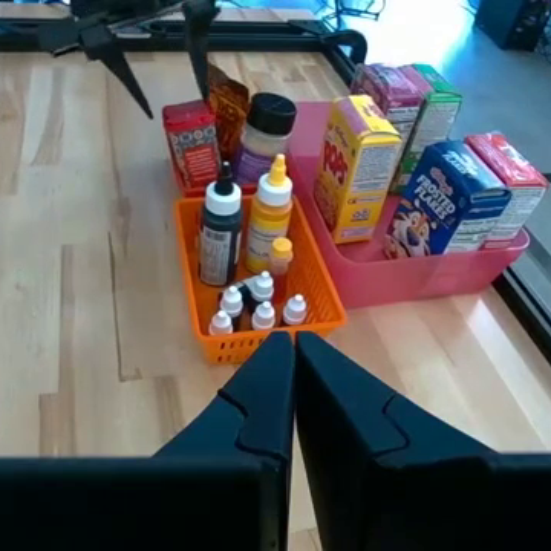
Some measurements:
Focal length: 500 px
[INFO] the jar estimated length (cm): 8
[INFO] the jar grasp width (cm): 4
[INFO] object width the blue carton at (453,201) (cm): 8
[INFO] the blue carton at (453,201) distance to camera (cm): 39
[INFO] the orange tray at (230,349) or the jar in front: orange tray
